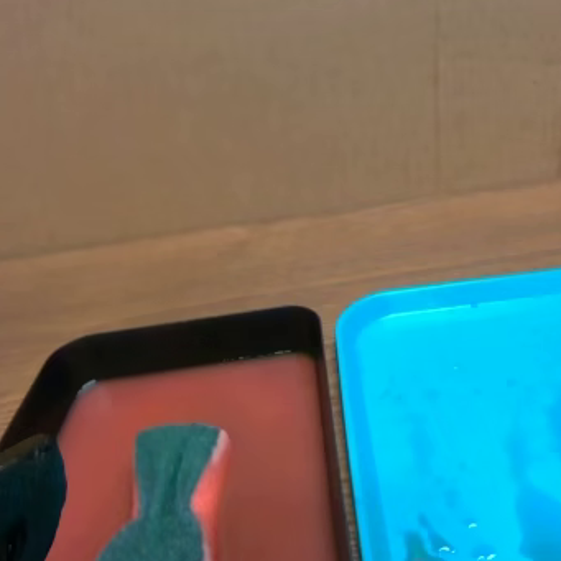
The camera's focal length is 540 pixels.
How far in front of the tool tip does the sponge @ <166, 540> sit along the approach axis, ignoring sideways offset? Estimated 9.4 centimeters.
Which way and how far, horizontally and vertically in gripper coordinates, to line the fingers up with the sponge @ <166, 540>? Shift 7.2 centimeters to the left and 14.4 centimeters down.
